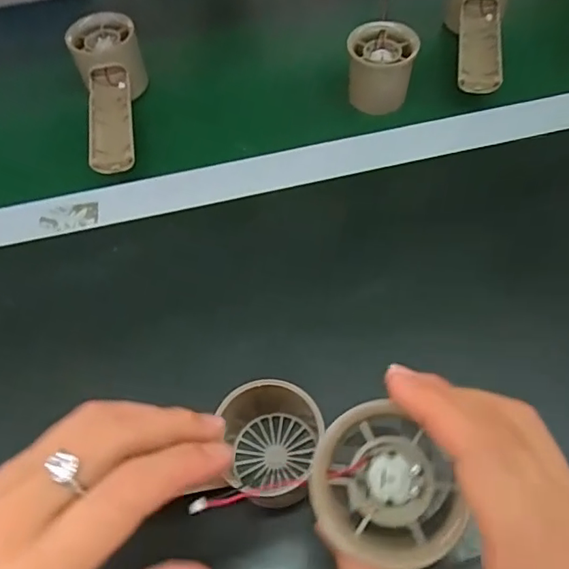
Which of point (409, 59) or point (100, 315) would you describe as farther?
point (409, 59)

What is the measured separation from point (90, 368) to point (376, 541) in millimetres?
252

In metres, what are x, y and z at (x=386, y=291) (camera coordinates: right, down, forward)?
(0.083, 0.006, 0.438)

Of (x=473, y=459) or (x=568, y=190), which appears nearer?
(x=473, y=459)

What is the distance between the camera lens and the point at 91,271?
387 mm

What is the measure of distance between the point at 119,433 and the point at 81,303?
0.215m

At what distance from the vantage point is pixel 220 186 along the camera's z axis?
415mm

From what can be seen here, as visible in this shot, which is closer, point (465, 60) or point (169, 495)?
point (169, 495)

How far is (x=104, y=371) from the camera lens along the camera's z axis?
0.381 metres

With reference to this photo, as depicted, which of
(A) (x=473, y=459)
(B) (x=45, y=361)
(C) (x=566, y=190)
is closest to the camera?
(A) (x=473, y=459)

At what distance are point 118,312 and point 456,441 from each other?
28.0 centimetres

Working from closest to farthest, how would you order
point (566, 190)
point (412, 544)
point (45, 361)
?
1. point (412, 544)
2. point (45, 361)
3. point (566, 190)

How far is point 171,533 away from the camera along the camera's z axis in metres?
0.334

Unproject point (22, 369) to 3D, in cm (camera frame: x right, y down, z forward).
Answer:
(-17.7, 5.7, 36.3)

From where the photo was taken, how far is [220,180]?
1.375ft

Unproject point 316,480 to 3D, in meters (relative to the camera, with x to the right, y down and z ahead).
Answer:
(0.012, 0.073, 0.200)

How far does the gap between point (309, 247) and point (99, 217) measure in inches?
6.50

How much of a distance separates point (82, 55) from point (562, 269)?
42.4 cm

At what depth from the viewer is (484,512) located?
6.44 inches

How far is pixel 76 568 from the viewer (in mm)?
161

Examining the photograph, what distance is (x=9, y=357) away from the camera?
1.190 feet

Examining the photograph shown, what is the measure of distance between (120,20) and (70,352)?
0.286 m

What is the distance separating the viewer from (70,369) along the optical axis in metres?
0.374
